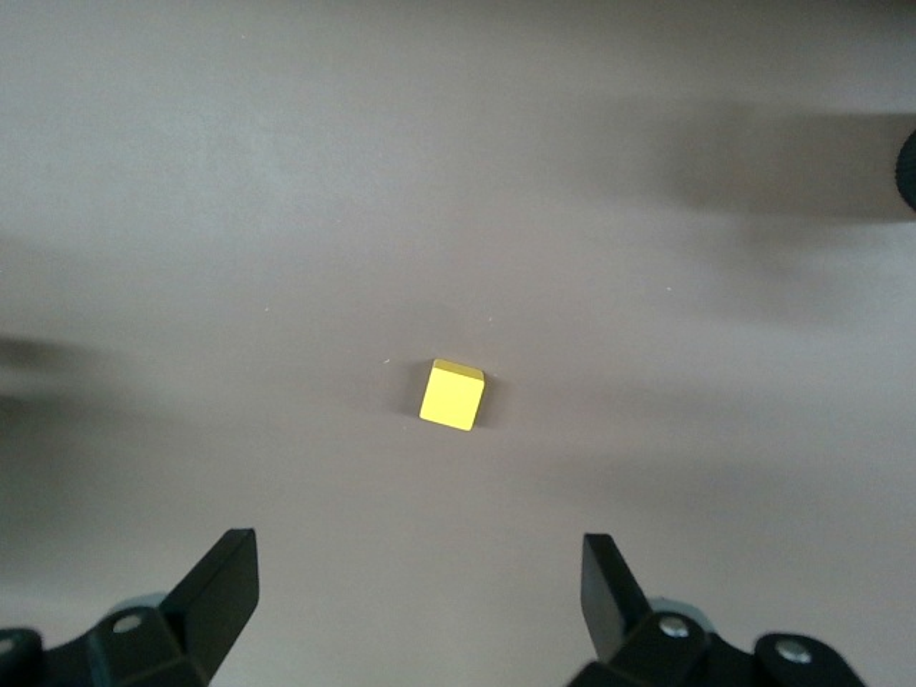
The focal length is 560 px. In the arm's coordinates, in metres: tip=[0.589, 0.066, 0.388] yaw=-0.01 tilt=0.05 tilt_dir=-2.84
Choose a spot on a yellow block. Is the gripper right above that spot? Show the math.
Yellow block: at (455, 385)
Where the gripper would land: (466, 353)
Error right in the image ≈ -0.009 m
Error up in the image ≈ -0.023 m
Image right, in the arm's axes = (cos(yaw), sin(yaw)) = (cos(-0.01), sin(-0.01)) = (1.000, -0.010)
Image up, in the arm's axes = (-sin(yaw), cos(yaw)) = (0.010, 1.000)
Move = error right · image right + error up · image up = -0.009 · (1.000, -0.010) + (-0.023) · (0.010, 1.000) = (-0.009, -0.023) m
Target = tip + move = (0.589, 0.066) + (-0.009, -0.023) = (0.580, 0.043) m
Length of the move = √((-0.009)² + (-0.023)²) = 0.025 m
Lined up (within 0.02 m)? 0.025 ≥ 0.02, so no
